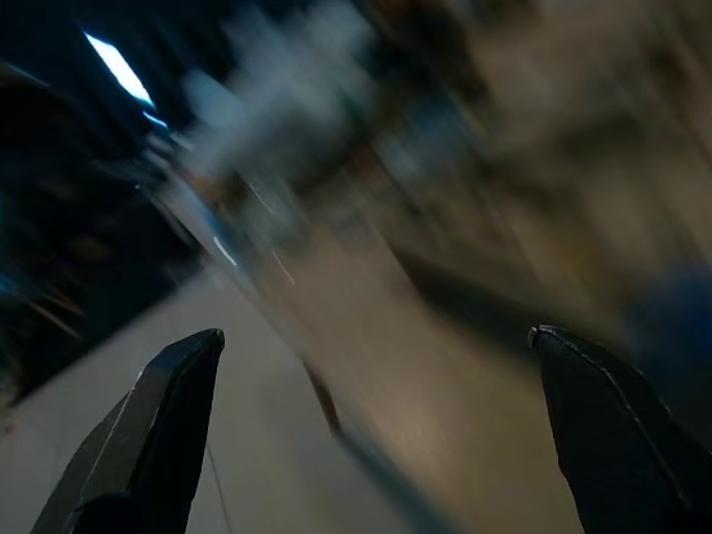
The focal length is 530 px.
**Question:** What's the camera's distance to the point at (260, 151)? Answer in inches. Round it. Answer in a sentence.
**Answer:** Relative to the camera, the point at (260, 151) sits at a depth of 20 in.

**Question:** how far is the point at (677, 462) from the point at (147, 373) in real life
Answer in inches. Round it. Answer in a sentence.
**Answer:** The distance of the point at (147, 373) from the point at (677, 462) is about 3 in.

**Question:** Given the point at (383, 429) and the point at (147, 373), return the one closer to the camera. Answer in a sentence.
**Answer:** Of the point at (383, 429) and the point at (147, 373), nearest the camera position is the point at (147, 373).

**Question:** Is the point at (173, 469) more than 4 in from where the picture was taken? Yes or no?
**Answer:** no

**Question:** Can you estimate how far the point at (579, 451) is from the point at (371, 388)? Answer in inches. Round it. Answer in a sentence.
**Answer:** In the real scene, the point at (371, 388) and the point at (579, 451) are separated by 7 in, point to point.

